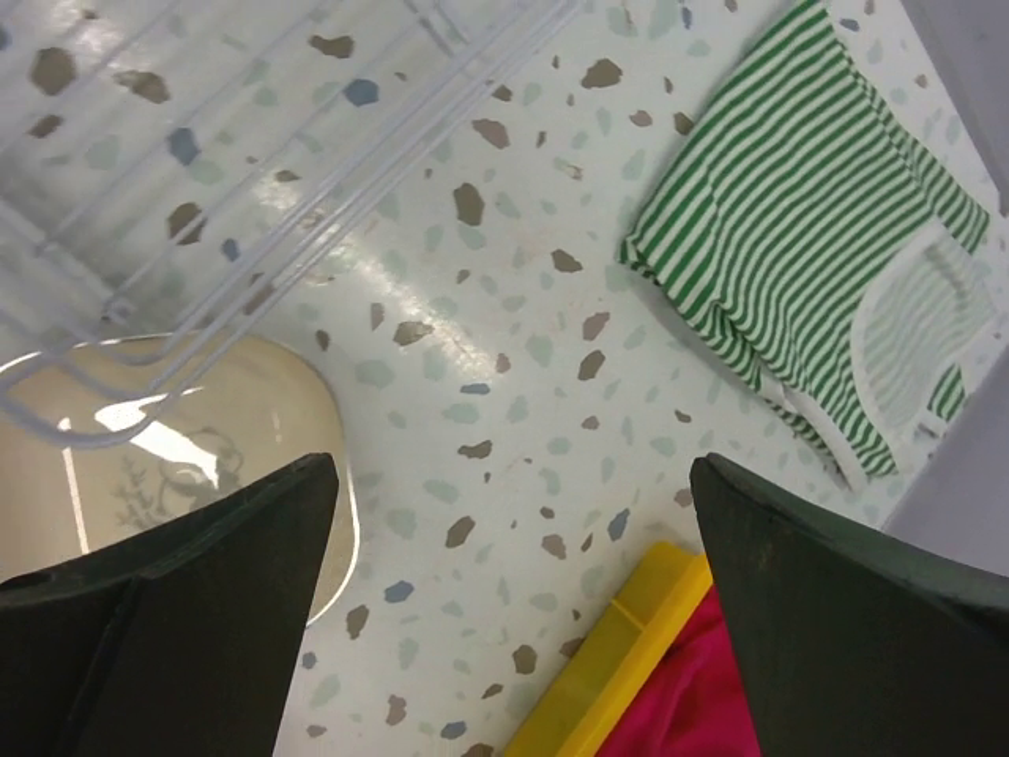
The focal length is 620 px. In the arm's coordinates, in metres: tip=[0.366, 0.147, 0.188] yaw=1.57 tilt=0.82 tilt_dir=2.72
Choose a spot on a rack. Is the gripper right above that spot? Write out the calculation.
Rack: at (197, 149)
Where the gripper would land: (372, 377)
Error right in the image: about -0.073 m
Error up in the image: about 0.104 m
Image right, in the arm's axes = (cos(yaw), sin(yaw)) = (cos(1.57), sin(1.57)) = (0.001, 1.000)
Image up, in the arm's axes = (-sin(yaw), cos(yaw)) = (-1.000, 0.001)
Move = error right * image right + error up * image up = -0.073 * (0.001, 1.000) + 0.104 * (-1.000, 0.001) = (-0.104, -0.073) m
New position = tip + move = (0.366, 0.147) + (-0.104, -0.073) = (0.262, 0.074) m
Length of the move = sqrt((-0.104)^2 + (-0.073)^2) = 0.127 m
Lined up (within 0.02 m)? 0.127 >= 0.02, so no
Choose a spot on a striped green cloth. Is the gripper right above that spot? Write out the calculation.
Striped green cloth: at (796, 190)
Where the gripper would land: (372, 377)
Error right in the image: about 0.257 m
Error up in the image: about 0.106 m
Image right, in the arm's axes = (cos(yaw), sin(yaw)) = (cos(1.57), sin(1.57)) = (0.001, 1.000)
Image up, in the arm's axes = (-sin(yaw), cos(yaw)) = (-1.000, 0.001)
Move = error right * image right + error up * image up = 0.257 * (0.001, 1.000) + 0.106 * (-1.000, 0.001) = (-0.106, 0.257) m
New position = tip + move = (0.366, 0.147) + (-0.106, 0.257) = (0.260, 0.404) m
Length of the move = sqrt((-0.106)^2 + 0.257^2) = 0.278 m
Lined up (within 0.02 m)? 0.278 >= 0.02, so no
